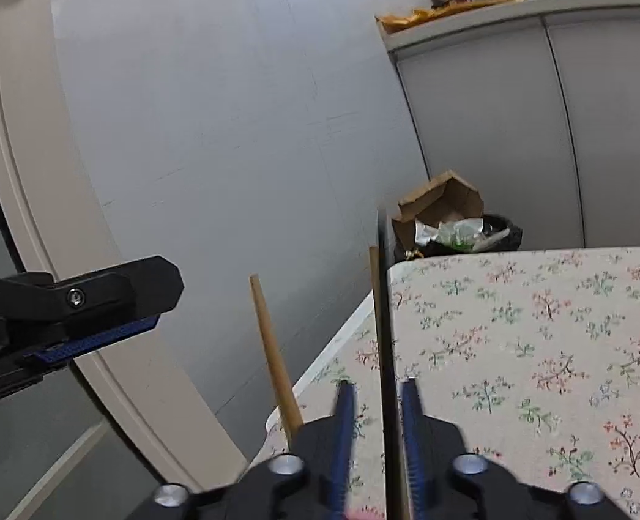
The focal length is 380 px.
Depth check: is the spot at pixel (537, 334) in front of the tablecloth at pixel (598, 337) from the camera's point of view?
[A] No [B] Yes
A
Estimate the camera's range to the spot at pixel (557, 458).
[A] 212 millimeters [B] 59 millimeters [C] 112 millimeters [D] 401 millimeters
A
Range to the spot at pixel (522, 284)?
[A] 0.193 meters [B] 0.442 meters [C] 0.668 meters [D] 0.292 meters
B
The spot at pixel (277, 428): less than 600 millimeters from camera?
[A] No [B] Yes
B
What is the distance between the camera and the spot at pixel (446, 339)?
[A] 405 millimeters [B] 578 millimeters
A
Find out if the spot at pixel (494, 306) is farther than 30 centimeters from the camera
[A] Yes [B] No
A
